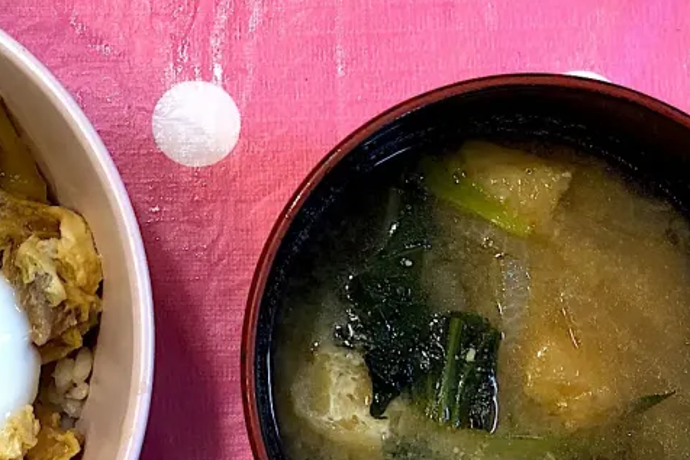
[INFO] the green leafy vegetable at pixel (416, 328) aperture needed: 1.1 inches.
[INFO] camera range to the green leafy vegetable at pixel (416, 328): 16.7 inches.
